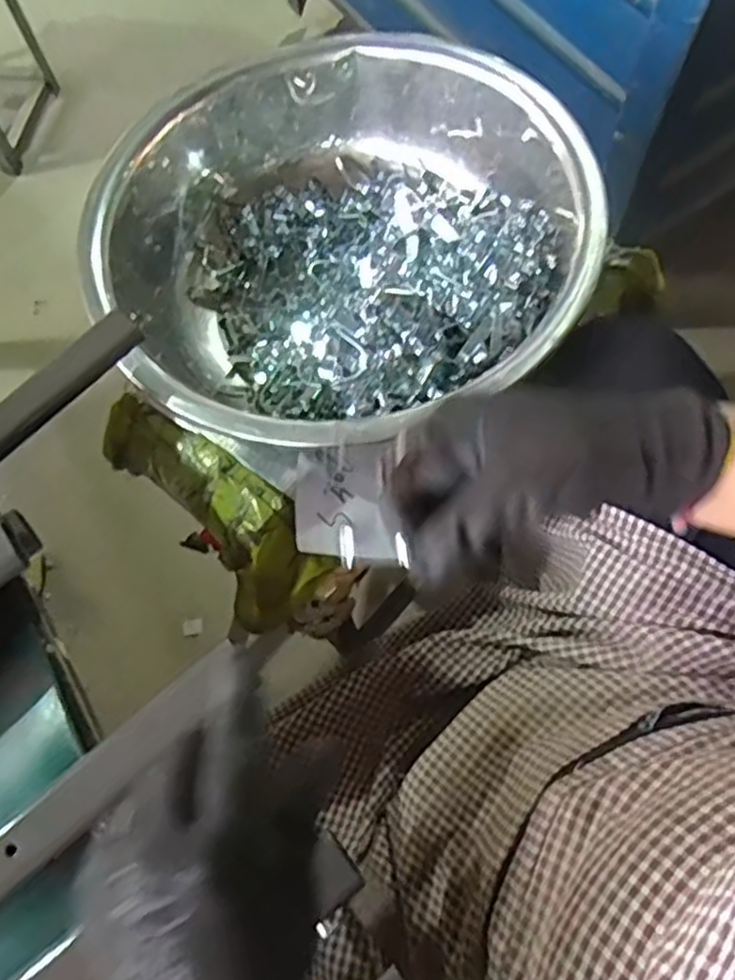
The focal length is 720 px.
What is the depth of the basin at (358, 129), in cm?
58.6
